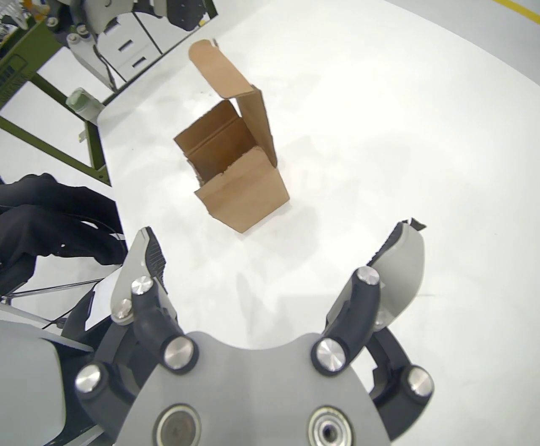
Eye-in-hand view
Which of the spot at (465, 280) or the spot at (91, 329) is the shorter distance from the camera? the spot at (465, 280)
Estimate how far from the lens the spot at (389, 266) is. 8.1 centimetres
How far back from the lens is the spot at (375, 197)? 23.5 centimetres
